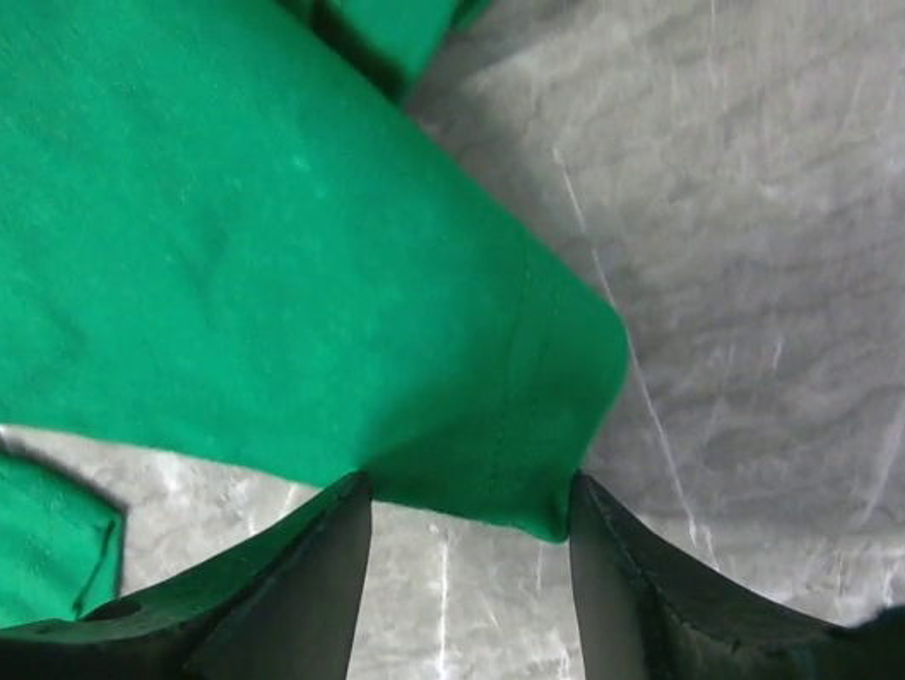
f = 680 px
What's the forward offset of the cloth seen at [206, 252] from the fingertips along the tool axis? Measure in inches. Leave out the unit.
1
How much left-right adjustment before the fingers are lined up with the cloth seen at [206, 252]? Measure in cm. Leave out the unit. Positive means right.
-5
